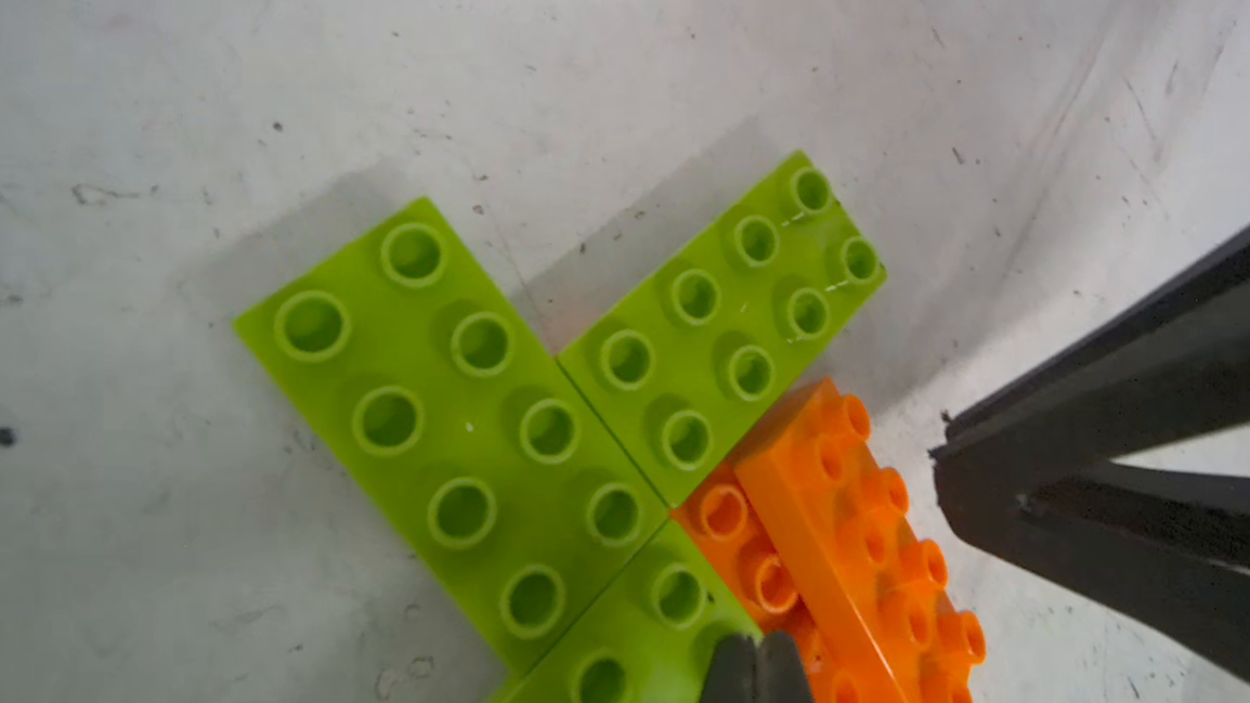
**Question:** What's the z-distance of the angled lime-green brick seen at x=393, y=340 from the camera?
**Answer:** 10.3 cm.

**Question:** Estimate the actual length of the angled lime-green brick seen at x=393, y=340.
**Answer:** 5.9 cm.

